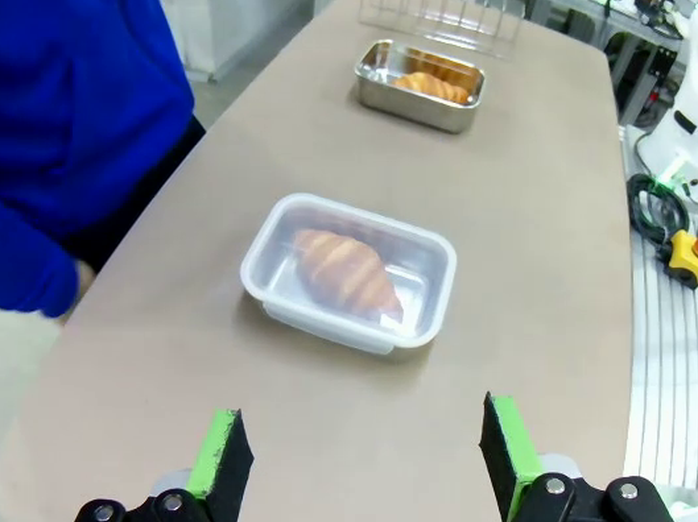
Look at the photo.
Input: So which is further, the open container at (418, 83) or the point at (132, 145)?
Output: the open container at (418, 83)
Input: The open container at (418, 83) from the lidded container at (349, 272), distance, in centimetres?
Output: 35.2 centimetres
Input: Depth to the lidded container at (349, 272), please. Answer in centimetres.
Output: 47.2 centimetres
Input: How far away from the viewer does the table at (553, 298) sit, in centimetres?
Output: 52.0 centimetres
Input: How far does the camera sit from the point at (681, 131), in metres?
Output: 0.786 metres
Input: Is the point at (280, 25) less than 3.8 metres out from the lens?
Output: yes
